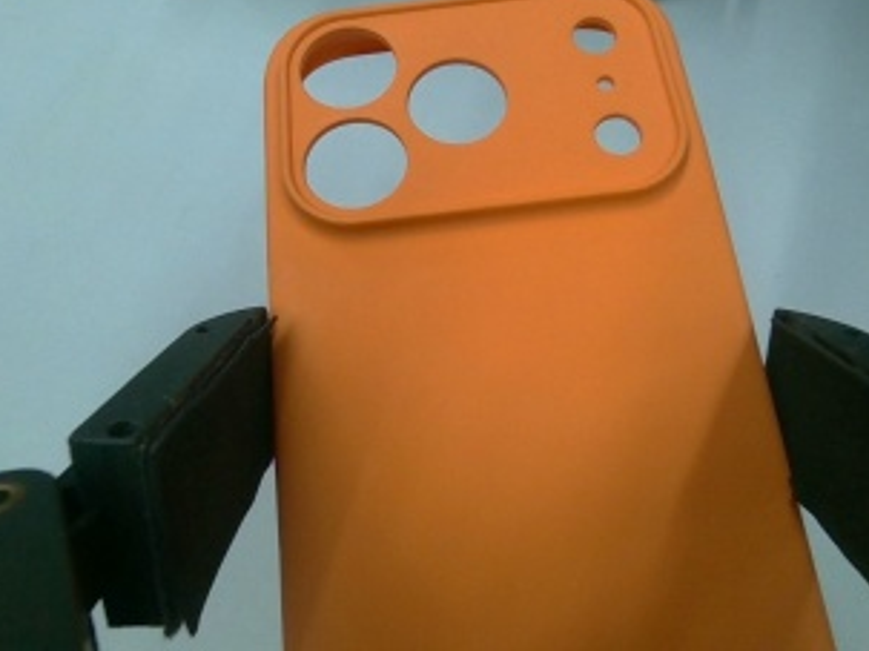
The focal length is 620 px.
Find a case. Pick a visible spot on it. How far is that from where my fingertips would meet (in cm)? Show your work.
Where the fingertips would meet: pixel (503, 348), depth ~ 11.4 cm
Case: pixel (517, 362), depth ~ 8.6 cm
Ahead = object depth - fingertip depth = 8.6 - 11.4 = -2.8 cm
Right of the fingertips ~ 0.0 cm
Down from the fingertips ~ 0.0 cm
Straight-line distance = sqrt(ahead**2 + right**2 + down**2) = sqrt((-2.8)**2 + 0.0**2 + 0.0**2) = 2.8 cm
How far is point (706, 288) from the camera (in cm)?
8.9
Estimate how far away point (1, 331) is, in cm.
25.1
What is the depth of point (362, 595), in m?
0.08
